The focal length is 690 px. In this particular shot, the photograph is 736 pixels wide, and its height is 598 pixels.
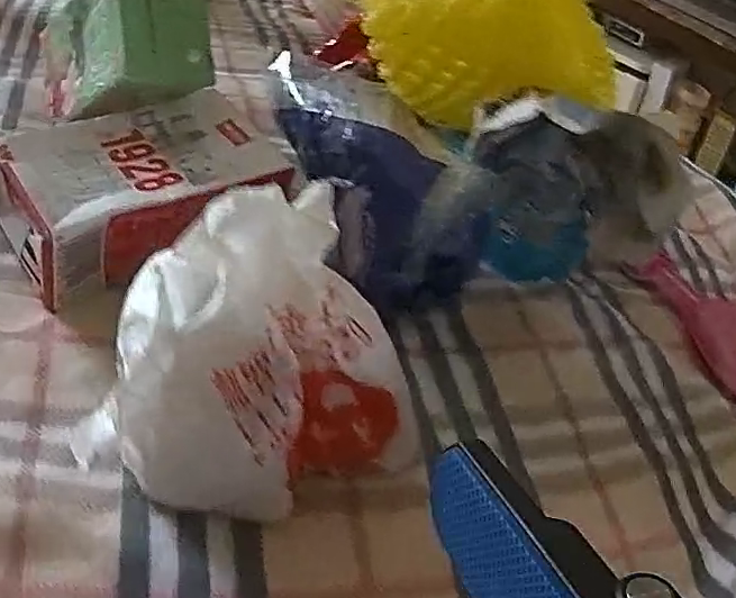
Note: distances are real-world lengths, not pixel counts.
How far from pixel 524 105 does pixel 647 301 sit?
11.8 centimetres

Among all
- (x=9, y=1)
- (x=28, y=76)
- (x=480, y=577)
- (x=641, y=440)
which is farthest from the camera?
(x=9, y=1)

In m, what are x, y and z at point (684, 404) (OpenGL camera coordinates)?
(0.118, -0.038, -0.231)

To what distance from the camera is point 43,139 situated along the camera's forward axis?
0.189 meters

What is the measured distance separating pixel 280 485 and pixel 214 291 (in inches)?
1.87

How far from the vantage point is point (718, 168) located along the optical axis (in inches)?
55.91

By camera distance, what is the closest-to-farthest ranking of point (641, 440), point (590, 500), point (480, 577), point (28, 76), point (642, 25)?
point (480, 577)
point (590, 500)
point (641, 440)
point (28, 76)
point (642, 25)

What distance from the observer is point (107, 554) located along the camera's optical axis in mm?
136

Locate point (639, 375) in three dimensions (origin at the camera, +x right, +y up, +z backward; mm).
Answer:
(100, -28, -236)

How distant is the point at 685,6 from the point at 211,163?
1535mm

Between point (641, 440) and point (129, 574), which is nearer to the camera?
point (129, 574)

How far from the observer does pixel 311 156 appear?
0.757 ft

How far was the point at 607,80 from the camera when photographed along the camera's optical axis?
0.228 meters

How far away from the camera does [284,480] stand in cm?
14.7

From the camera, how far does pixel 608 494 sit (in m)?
0.192

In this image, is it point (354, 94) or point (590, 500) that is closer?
point (590, 500)

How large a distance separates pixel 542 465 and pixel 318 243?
0.324 ft

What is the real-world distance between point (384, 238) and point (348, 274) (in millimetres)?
17

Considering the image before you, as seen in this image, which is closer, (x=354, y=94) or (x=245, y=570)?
(x=245, y=570)

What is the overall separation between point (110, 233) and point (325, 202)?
0.211 ft

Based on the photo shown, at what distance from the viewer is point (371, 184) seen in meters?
0.210

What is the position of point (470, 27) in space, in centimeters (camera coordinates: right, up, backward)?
(3.7, 8.4, -21.0)

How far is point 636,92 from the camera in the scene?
4.609 feet
